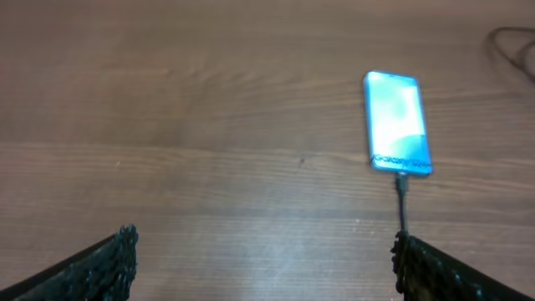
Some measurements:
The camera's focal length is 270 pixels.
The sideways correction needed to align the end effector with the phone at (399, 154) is 16.4 cm to the right.
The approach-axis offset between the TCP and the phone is 23.0 cm.
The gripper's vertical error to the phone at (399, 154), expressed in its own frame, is 8.0 cm down.
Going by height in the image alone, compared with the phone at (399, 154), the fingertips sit lower.
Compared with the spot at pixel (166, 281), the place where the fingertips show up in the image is higher.
